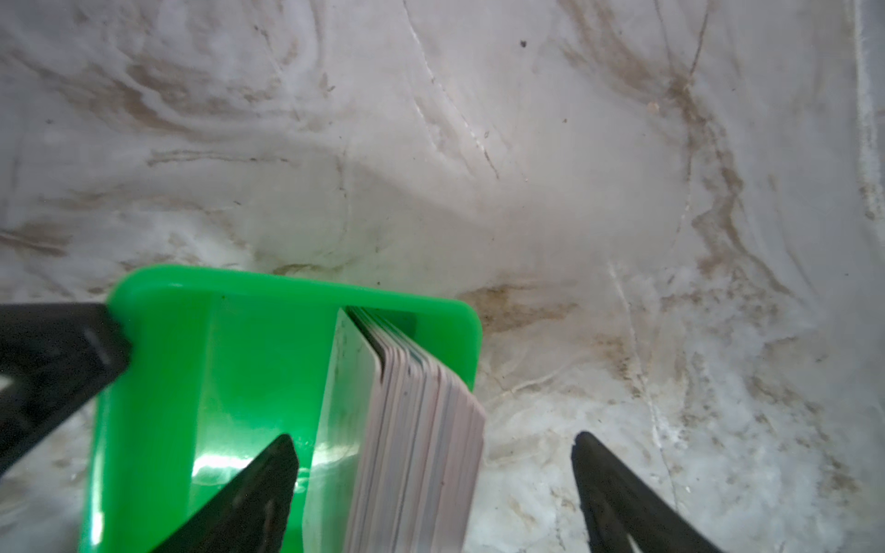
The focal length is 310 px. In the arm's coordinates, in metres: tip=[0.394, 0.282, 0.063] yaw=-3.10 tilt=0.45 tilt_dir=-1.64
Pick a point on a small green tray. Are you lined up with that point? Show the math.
Small green tray: pixel (222, 383)
Going straight down, the gripper lands at: (432, 450)
Offset right in the picture ≈ -0.083 m
Offset up in the picture ≈ 0.009 m
Picture right, in the arm's axes = (cos(yaw), sin(yaw)) = (cos(-3.10), sin(-3.10)) = (-0.999, -0.042)
Picture up, in the arm's axes = (-sin(yaw), cos(yaw)) = (0.042, -0.999)
Move = offset right × picture right + offset up × picture up = -0.083 × (-0.999, -0.042) + 0.009 × (0.042, -0.999) = (0.083, -0.006) m
Target = tip + move = (0.394, 0.282) + (0.083, -0.006) = (0.477, 0.276) m
Length of the move = √(0.083² + (-0.006)²) = 0.083 m
Lined up (within 0.02 m)? 0.083 ≥ 0.02, so no
